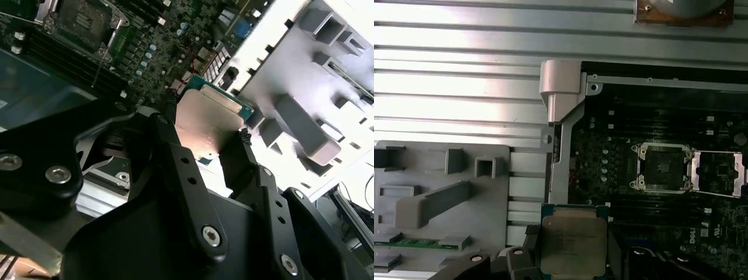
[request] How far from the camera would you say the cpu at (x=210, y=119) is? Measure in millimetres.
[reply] 143mm.
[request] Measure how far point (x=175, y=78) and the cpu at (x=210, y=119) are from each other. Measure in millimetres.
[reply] 210mm.
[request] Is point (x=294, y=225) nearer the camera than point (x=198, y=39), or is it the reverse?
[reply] Point (x=294, y=225).
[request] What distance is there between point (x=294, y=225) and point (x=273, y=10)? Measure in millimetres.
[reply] 141mm.
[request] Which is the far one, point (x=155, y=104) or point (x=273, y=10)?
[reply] Point (x=155, y=104).
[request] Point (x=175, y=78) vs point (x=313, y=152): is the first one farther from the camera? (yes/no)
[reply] Yes.
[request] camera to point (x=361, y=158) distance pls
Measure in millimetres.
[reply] 442mm.
